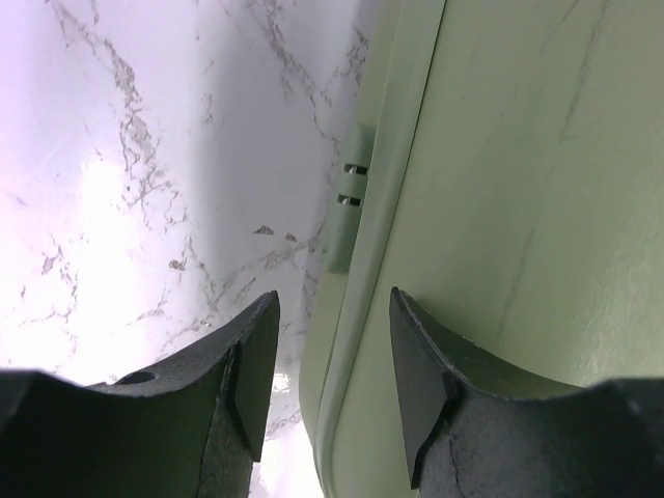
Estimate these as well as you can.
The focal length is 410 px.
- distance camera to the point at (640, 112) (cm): 9.6
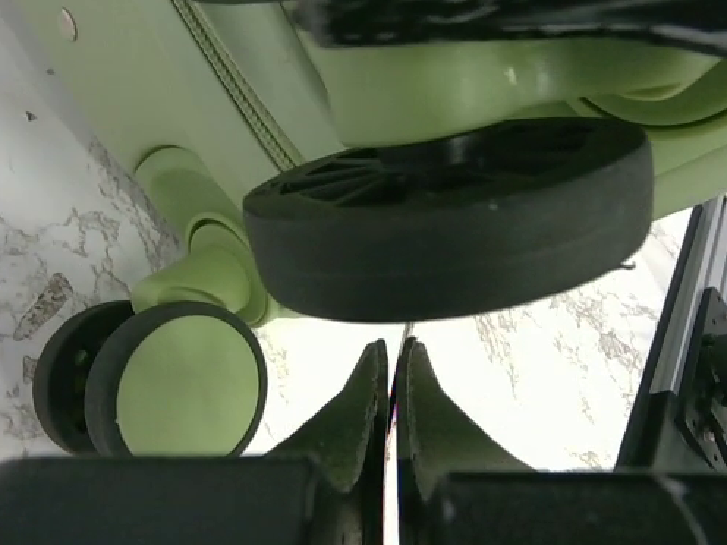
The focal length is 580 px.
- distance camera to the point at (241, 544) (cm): 3.1
